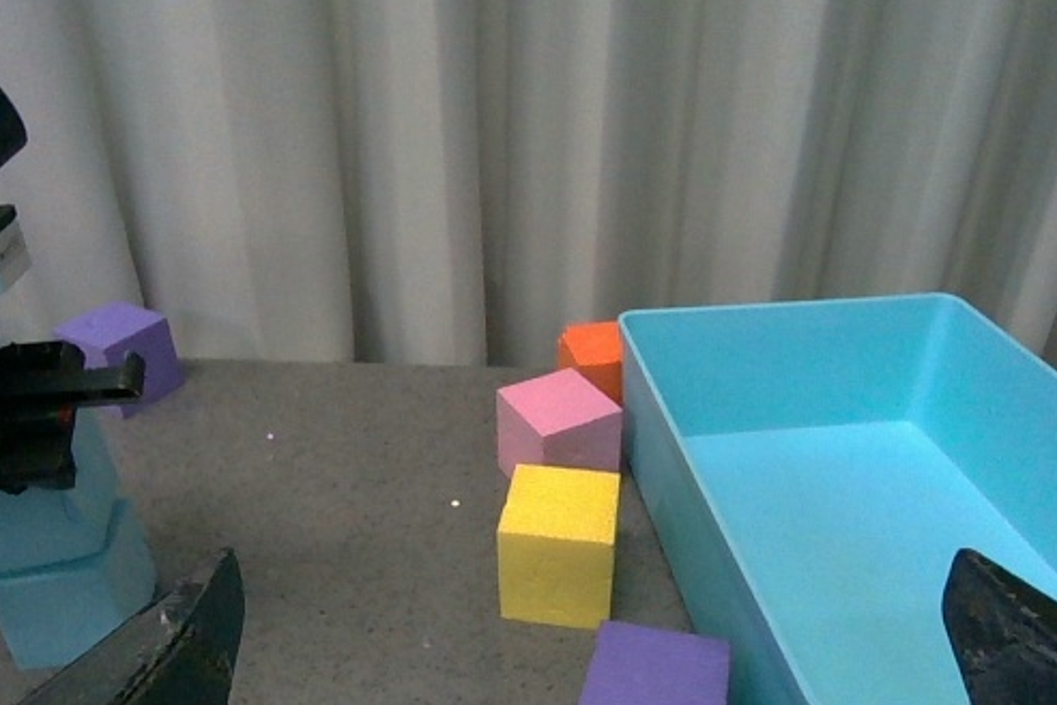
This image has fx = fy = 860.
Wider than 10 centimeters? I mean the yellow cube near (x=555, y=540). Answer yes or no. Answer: no
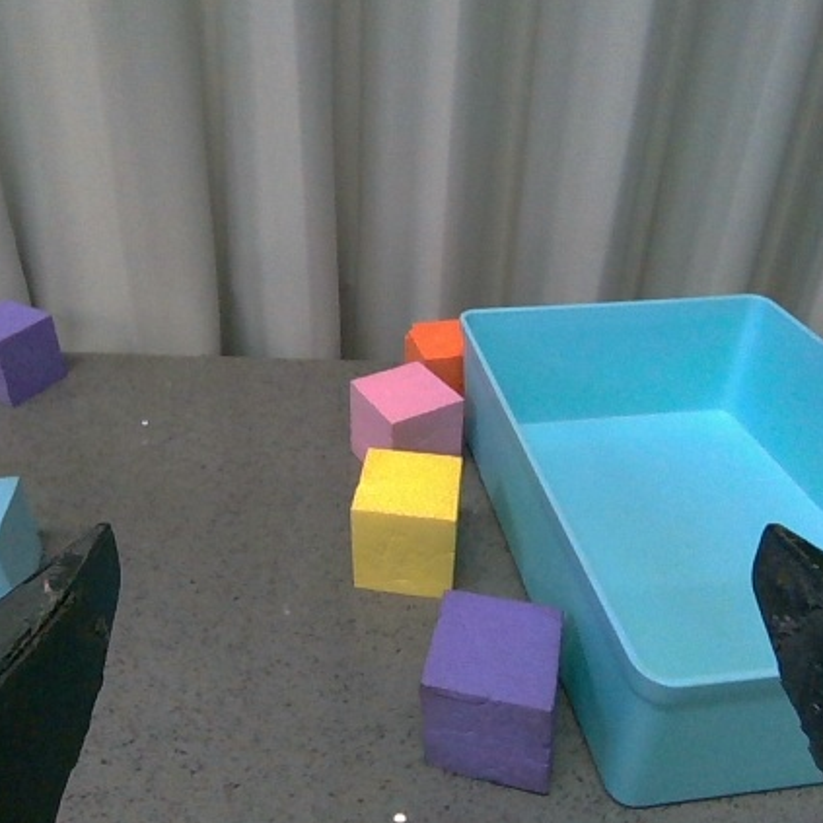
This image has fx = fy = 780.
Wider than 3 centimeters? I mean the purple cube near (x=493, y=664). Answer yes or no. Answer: yes
